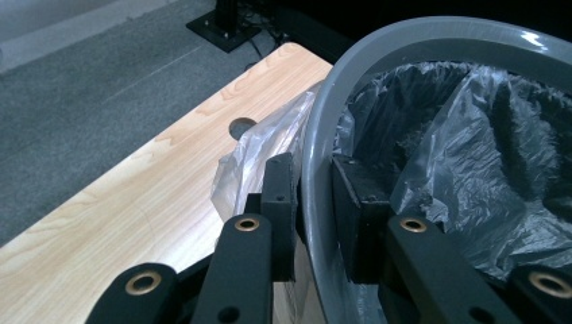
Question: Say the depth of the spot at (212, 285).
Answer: Its depth is about 5.3 centimetres.

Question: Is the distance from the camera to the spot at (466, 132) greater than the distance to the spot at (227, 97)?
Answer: no

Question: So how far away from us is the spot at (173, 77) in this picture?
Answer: Somewhere near 136.8 centimetres.

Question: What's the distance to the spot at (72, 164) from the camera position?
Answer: Approximately 105.8 centimetres.

